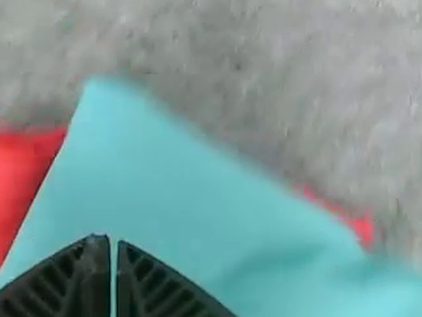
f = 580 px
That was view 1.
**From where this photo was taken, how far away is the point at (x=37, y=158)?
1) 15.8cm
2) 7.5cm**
1

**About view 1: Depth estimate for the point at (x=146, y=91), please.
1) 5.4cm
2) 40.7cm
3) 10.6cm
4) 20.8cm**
4

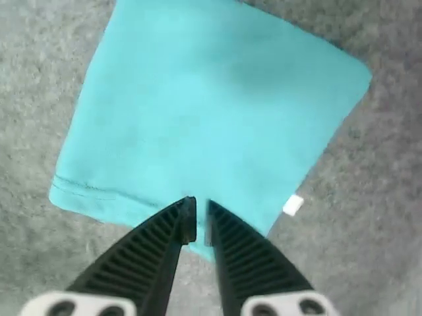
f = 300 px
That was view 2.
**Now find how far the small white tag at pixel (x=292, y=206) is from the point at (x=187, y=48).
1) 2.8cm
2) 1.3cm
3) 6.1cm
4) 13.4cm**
4

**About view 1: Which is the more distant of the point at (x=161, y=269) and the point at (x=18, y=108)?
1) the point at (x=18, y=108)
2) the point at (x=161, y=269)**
1

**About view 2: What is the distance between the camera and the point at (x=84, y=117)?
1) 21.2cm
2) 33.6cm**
1

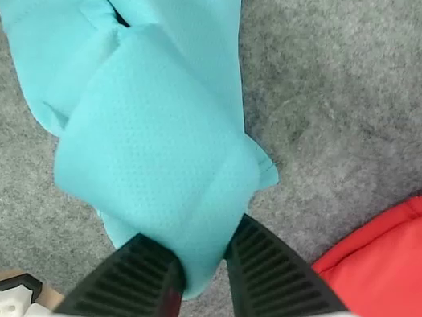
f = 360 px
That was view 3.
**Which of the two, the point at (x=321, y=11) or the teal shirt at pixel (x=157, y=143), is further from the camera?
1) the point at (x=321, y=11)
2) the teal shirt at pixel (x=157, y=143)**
1

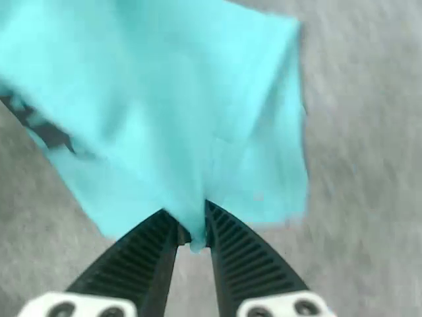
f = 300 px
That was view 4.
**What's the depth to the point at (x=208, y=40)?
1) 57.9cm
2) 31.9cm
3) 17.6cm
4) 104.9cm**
3

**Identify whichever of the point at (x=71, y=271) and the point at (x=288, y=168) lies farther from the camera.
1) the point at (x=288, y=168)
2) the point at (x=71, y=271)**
2

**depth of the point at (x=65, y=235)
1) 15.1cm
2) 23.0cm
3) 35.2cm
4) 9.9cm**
2

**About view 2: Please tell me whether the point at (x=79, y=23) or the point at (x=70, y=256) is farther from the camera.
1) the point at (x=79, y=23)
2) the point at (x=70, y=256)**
2

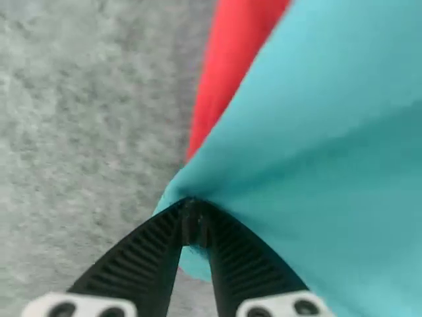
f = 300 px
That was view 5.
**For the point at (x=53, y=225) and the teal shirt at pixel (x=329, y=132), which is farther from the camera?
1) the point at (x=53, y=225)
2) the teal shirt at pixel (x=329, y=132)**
1

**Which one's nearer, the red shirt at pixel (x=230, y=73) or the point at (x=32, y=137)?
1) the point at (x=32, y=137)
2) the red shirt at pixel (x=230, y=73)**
2

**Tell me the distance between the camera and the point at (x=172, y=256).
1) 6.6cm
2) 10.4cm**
2

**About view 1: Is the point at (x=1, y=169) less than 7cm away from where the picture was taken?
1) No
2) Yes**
1

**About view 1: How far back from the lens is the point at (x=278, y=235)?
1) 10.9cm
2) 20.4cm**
2

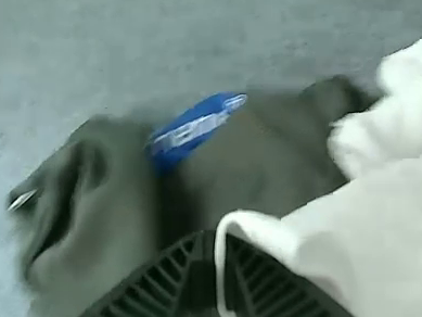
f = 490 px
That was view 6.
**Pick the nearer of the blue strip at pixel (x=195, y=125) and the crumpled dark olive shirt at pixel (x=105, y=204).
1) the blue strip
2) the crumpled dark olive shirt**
2

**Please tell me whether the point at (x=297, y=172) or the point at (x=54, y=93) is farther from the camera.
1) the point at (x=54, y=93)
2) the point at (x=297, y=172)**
1

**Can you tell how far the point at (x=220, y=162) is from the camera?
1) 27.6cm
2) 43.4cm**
1

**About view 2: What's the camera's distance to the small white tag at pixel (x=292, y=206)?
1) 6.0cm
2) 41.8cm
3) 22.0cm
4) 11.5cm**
3

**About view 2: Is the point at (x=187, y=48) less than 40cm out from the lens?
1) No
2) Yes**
2

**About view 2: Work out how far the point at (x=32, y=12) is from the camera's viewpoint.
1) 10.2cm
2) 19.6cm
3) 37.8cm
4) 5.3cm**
2

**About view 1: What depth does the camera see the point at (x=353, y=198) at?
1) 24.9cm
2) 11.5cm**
1

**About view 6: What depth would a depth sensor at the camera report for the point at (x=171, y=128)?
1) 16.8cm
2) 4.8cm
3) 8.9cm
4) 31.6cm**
4

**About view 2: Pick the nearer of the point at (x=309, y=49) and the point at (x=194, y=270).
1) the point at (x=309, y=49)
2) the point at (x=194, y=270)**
1

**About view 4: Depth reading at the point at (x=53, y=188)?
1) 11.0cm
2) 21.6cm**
2

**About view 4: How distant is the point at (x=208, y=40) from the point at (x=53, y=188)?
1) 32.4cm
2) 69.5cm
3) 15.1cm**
3

